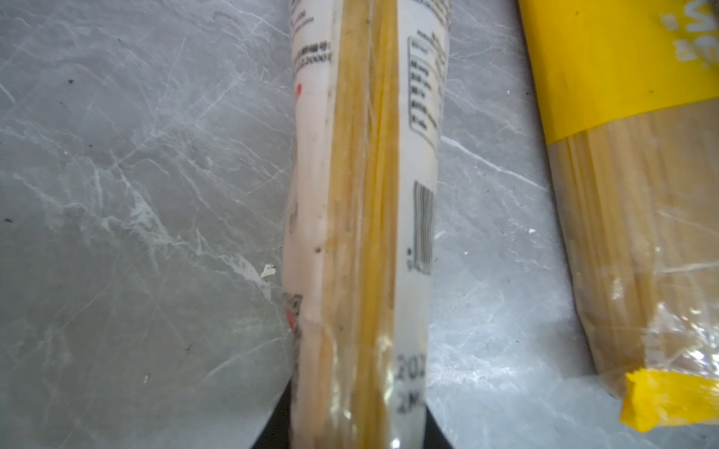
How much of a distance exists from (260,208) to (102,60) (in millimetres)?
115

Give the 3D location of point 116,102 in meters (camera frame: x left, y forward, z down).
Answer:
(0.124, 0.133, -0.058)

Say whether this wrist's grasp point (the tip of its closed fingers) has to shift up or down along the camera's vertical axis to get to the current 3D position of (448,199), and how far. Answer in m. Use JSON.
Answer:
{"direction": "up", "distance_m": 0.061}

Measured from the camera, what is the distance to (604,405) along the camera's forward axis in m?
0.12

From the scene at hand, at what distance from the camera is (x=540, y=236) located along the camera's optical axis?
13.0 centimetres

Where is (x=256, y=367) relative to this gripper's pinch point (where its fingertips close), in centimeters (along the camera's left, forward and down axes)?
(4.5, 3.0, 1.7)

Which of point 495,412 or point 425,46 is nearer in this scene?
point 425,46

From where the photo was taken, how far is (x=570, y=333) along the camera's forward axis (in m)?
0.13

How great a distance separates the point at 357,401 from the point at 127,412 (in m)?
0.14

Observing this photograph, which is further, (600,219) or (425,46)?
(600,219)

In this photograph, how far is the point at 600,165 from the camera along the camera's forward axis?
109 mm

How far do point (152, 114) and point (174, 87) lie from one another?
0.058ft

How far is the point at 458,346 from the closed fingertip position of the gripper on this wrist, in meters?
0.06

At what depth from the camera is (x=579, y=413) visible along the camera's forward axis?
124 mm

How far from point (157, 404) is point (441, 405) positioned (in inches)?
5.46

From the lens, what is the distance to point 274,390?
0.12 meters

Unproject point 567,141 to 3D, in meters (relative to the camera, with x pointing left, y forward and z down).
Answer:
(-0.101, 0.117, -0.034)

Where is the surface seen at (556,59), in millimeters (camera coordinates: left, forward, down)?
(-96, 116, -69)

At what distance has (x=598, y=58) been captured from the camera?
0.352 ft

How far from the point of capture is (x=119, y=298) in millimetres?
126

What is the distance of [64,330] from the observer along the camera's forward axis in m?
0.12

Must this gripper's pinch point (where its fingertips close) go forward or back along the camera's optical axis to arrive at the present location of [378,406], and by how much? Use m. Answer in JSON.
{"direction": "back", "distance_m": 0.042}

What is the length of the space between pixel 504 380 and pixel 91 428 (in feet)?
0.66

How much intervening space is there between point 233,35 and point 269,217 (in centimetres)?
9.6
